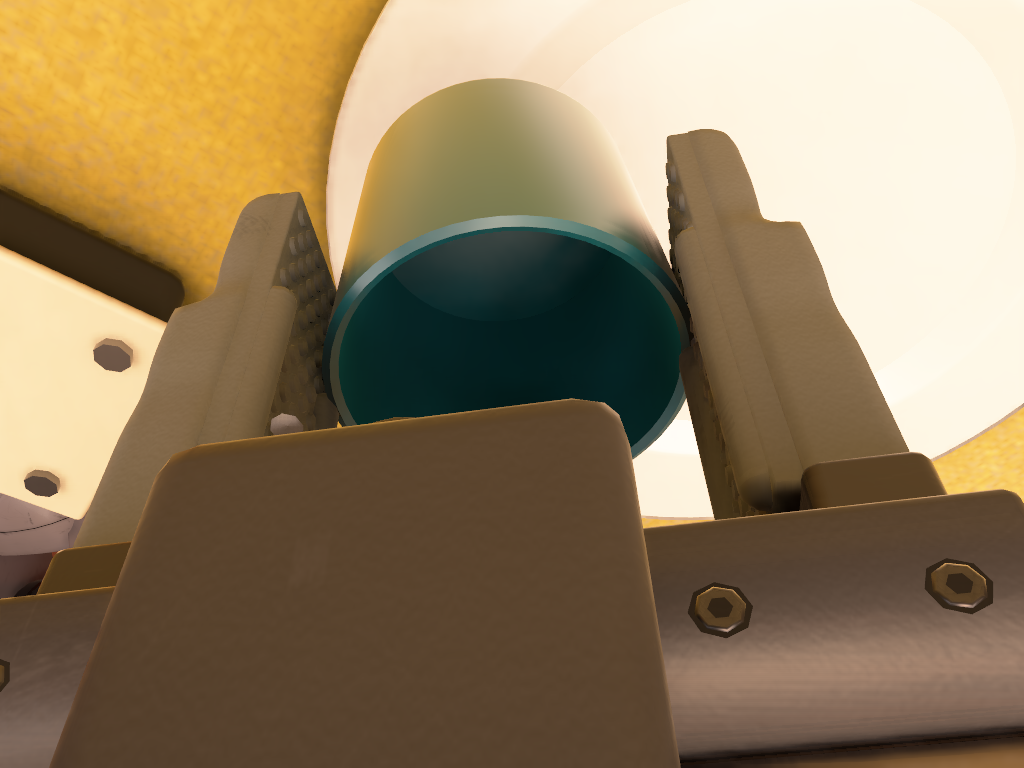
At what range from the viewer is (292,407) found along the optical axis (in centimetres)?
13.1

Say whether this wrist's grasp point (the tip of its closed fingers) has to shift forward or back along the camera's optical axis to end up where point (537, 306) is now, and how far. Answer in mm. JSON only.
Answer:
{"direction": "forward", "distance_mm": 36}

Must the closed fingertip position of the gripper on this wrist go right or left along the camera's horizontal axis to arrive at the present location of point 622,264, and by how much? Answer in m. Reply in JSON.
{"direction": "right", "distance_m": 0.025}

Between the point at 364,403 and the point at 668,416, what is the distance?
0.052m

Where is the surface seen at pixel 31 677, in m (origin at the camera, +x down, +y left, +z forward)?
(0.024, 0.040, 0.074)

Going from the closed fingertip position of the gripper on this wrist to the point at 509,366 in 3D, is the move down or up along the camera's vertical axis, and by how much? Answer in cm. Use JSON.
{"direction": "down", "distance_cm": 2.3}

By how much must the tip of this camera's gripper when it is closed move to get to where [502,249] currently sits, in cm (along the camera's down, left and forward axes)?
(-0.1, -0.1, 2.5)

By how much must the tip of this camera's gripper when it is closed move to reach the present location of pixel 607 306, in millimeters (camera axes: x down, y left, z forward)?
(11, -22, 23)

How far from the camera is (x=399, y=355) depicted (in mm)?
172

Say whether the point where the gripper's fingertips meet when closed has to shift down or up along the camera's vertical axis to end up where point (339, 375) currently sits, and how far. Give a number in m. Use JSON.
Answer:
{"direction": "down", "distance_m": 0.025}

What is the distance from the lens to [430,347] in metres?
0.181

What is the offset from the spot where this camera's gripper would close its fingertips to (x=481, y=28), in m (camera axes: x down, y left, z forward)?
(-0.071, 0.005, 0.088)

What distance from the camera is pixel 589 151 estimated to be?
149 millimetres

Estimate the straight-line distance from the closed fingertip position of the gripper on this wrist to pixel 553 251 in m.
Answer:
0.029

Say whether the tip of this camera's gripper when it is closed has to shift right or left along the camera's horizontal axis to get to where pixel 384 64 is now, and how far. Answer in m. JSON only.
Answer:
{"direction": "left", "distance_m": 0.033}

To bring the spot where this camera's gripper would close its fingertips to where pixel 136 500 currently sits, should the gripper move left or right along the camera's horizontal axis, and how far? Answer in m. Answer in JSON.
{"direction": "left", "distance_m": 0.039}

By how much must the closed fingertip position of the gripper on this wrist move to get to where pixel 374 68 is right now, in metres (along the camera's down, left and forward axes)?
(-0.063, 0.036, 0.095)

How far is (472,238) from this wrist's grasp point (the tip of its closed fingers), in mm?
24

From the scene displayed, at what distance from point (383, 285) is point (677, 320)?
6.6 cm

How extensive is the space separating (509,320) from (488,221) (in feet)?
0.233
